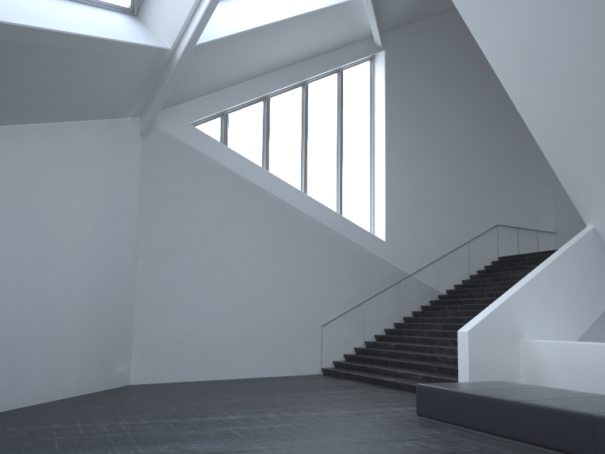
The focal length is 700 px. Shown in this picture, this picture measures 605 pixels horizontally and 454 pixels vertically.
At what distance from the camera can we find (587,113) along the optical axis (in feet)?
42.8

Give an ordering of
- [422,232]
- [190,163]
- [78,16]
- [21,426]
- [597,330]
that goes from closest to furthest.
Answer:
[21,426], [78,16], [190,163], [422,232], [597,330]

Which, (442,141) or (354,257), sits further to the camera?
(442,141)

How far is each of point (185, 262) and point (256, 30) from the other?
565cm

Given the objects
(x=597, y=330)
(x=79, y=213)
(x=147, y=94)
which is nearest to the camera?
(x=79, y=213)

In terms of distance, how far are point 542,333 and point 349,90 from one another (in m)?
9.85

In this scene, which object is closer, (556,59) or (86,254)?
(556,59)

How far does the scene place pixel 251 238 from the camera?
701 inches

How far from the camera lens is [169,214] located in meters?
16.6

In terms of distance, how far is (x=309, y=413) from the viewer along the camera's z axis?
11.0 metres

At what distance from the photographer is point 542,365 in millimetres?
13028

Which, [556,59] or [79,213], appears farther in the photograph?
[79,213]

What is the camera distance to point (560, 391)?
880 centimetres

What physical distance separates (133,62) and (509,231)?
14992 millimetres

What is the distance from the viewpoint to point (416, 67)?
22.0 metres

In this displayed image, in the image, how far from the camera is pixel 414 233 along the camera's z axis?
21.3 meters

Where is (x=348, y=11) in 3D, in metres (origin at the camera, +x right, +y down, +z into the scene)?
(1.24, -5.73, 18.62)

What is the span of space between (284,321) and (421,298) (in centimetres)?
504

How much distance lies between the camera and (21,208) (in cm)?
1177

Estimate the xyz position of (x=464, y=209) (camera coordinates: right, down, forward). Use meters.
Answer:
(5.30, -0.56, 22.74)

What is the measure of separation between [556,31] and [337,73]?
9697mm

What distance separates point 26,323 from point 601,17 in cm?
1047

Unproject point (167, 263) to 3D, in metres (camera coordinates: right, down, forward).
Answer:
(-3.09, 0.83, 16.43)
